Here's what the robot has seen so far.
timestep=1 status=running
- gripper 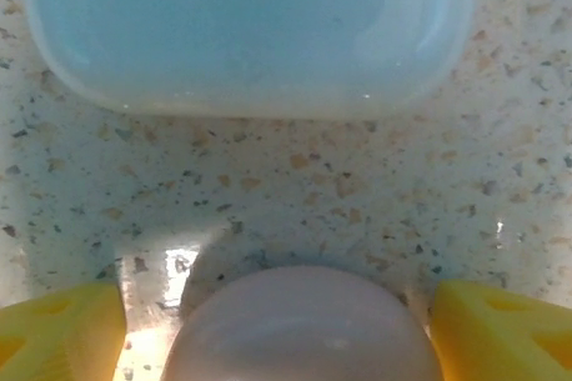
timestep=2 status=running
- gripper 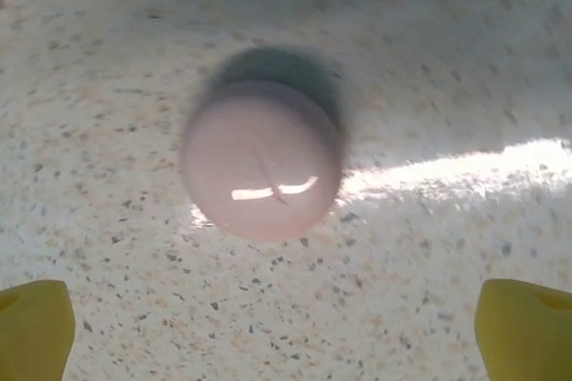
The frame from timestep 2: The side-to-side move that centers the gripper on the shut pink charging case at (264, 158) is 0.2 cm to the left.
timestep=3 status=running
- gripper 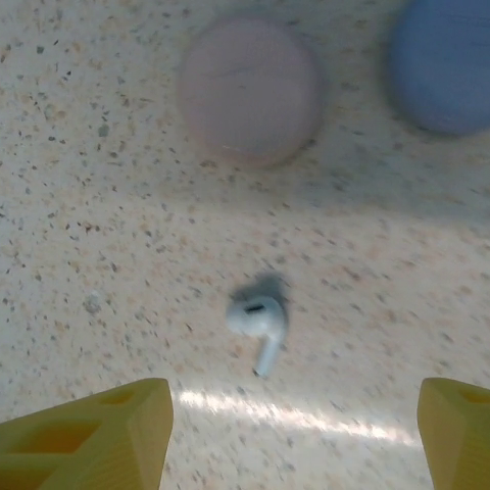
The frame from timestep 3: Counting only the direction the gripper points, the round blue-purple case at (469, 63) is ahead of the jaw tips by 6.3 cm.
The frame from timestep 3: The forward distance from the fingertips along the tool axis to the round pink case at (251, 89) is 6.9 cm.
